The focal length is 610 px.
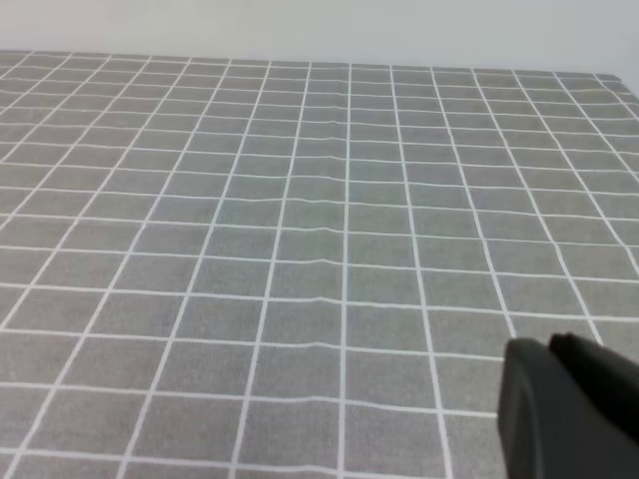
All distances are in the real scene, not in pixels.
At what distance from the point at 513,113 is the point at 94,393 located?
0.47 m

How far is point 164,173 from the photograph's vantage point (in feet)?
1.57

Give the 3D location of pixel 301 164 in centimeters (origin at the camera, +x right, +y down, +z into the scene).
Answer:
(-0.6, -7.6, 49.7)

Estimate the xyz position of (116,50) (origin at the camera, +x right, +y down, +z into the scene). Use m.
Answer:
(-0.225, -0.242, 0.718)

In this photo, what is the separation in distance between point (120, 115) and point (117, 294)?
27.4 centimetres

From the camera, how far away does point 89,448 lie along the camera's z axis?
26.9 cm

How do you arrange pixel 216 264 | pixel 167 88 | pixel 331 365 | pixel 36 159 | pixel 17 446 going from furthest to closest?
pixel 167 88, pixel 36 159, pixel 216 264, pixel 331 365, pixel 17 446

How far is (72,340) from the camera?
32.5 cm

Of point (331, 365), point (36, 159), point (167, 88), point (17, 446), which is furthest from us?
point (167, 88)

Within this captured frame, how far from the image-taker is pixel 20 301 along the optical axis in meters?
0.35

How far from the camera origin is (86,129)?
1.791ft

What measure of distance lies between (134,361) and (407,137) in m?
0.33

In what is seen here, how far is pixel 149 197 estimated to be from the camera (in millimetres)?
450

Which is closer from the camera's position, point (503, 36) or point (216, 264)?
point (216, 264)

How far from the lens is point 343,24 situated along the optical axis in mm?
681

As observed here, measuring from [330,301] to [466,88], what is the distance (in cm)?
39.2

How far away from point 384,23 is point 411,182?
0.28 m

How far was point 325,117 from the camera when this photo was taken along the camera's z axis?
1.896 feet

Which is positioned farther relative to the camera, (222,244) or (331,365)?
(222,244)

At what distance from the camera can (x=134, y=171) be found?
0.48 m

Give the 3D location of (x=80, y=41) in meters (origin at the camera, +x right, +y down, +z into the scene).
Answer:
(-0.266, -0.252, 0.715)

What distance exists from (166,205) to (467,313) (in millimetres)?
226

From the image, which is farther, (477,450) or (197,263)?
(197,263)
